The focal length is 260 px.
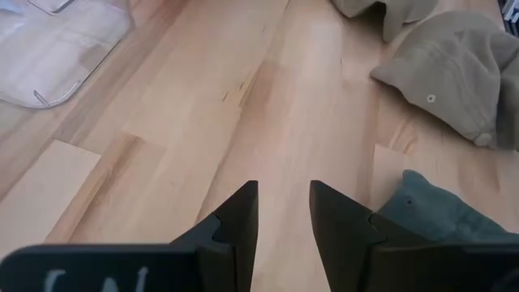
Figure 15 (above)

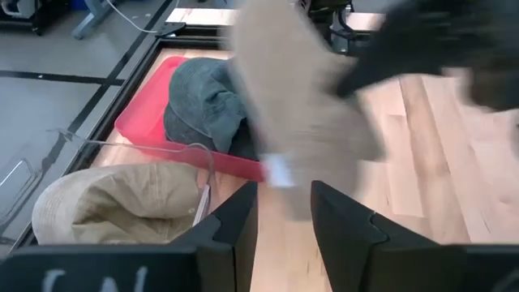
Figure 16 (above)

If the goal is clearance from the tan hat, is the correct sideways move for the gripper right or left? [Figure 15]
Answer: left
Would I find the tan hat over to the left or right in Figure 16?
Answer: left
